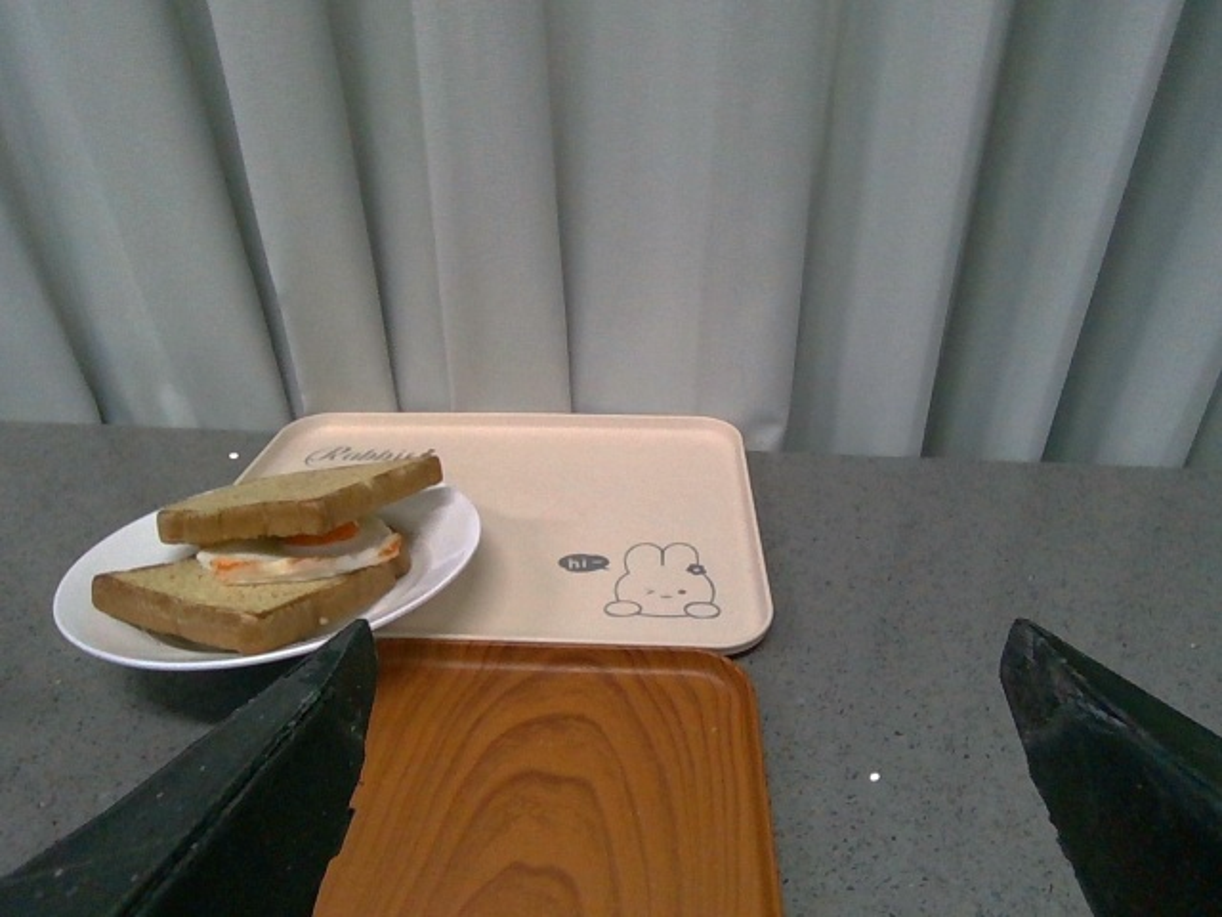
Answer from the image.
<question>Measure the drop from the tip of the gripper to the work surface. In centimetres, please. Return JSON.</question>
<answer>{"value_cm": 23.8}</answer>
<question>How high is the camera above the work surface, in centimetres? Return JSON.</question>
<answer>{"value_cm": 30.9}</answer>
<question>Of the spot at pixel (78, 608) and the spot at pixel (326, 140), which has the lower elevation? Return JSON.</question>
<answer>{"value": "spot at pixel (78, 608)"}</answer>
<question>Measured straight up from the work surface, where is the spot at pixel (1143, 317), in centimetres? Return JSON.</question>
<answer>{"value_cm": 11.3}</answer>
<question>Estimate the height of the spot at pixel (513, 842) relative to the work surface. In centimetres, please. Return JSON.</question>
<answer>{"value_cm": 0.0}</answer>
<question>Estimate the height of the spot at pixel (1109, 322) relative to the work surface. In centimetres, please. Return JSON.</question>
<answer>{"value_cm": 10.5}</answer>
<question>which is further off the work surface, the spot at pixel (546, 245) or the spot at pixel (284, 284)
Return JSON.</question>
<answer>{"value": "spot at pixel (546, 245)"}</answer>
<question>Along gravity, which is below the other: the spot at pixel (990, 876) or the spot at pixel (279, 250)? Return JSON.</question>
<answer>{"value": "spot at pixel (990, 876)"}</answer>
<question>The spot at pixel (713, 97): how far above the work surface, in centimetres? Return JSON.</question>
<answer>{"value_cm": 26.0}</answer>
